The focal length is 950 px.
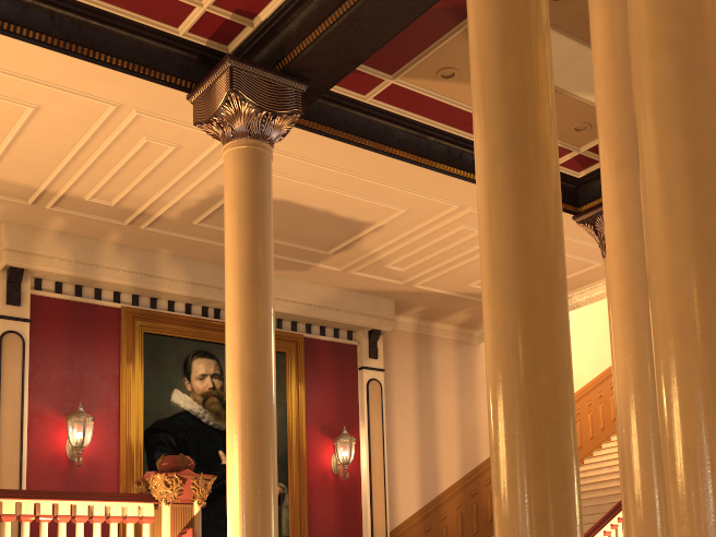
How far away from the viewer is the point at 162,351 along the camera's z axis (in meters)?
11.7

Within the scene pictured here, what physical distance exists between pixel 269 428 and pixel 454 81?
3.33 meters

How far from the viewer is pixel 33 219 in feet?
35.1

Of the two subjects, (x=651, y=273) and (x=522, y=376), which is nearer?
(x=651, y=273)

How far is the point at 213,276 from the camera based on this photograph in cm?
1201

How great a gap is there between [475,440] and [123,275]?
6.15 metres

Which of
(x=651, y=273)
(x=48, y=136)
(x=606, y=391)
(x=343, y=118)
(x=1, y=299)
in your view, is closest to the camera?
(x=651, y=273)

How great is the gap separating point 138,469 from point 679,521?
8991 mm

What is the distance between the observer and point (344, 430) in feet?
41.3

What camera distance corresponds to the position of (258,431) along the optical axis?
647cm

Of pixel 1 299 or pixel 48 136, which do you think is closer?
pixel 48 136

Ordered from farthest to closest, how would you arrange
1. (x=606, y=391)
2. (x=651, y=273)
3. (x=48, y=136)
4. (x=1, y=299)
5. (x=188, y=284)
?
(x=606, y=391) → (x=188, y=284) → (x=1, y=299) → (x=48, y=136) → (x=651, y=273)

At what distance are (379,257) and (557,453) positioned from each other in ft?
28.0

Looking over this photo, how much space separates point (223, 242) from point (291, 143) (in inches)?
100

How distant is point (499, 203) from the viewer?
12.8 ft

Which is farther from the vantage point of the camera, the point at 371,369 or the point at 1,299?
the point at 371,369

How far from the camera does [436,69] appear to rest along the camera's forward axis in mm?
7948

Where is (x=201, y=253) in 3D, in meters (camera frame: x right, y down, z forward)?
(-1.88, -0.15, 11.76)

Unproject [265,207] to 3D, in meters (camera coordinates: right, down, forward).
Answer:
(-0.67, -0.41, 7.09)

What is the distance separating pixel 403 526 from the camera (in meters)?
13.3

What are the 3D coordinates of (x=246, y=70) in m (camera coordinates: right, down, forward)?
(-0.81, -1.36, 7.18)

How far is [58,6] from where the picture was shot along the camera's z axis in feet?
23.0

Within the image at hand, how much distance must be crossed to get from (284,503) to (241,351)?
19.2 feet
